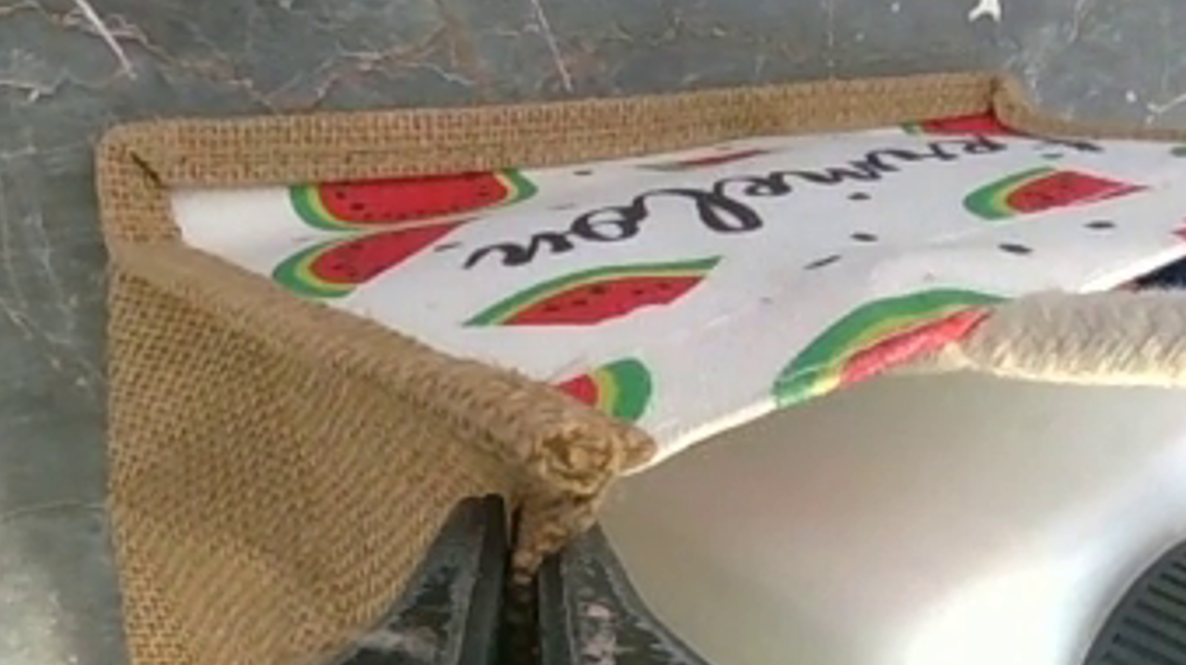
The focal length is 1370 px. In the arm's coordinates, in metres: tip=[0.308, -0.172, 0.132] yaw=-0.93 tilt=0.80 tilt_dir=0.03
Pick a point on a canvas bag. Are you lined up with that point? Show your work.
Canvas bag: pixel (351, 351)
Where the gripper would land if lowered straight down: (185, 314)
Gap right in the image ≈ -0.009 m (measured parallel to the ground, though from here the point appears right of the landing spot)
Gap up in the image ≈ 0.017 m (measured parallel to the ground, though from here the point appears below the landing spot)
Image right, in the arm's axes = (cos(yaw), sin(yaw)) = (cos(-0.93), sin(-0.93)) = (0.598, -0.802)
Image up, in the arm's axes = (-sin(yaw), cos(yaw)) = (0.802, 0.598)
Move = gap right × image right + gap up × image up = -0.009 × (0.598, -0.802) + 0.017 × (0.802, 0.598) = (0.008, 0.017) m
Goal = tip + move = (0.308, -0.172) + (0.008, 0.017) = (0.316, -0.155) m
Length of the move = √(0.008² + 0.017²) = 0.019 m
Lined up (within 0.02 m)? 0.019 < 0.02, so yes
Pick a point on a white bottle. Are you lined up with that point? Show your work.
White bottle: pixel (904, 561)
Where the gripper would land if lowered straight down: (185, 314)
Gap right in the image ≈ 0.023 m
Gap up in the image ≈ 0.004 m
Image right, in the arm's axes = (cos(yaw), sin(yaw)) = (cos(-0.93), sin(-0.93)) = (0.598, -0.802)
Image up, in the arm's axes = (-sin(yaw), cos(yaw)) = (0.802, 0.598)
Move = gap right × image right + gap up × image up = 0.023 × (0.598, -0.802) + 0.004 × (0.802, 0.598) = (0.017, -0.016) m
Goal = tip + move = (0.308, -0.172) + (0.017, -0.016) = (0.325, -0.188) m
Length of the move = √(0.017² + (-0.016)²) = 0.023 m
Lined up (within 0.02 m)? 0.023 ≥ 0.02, so no
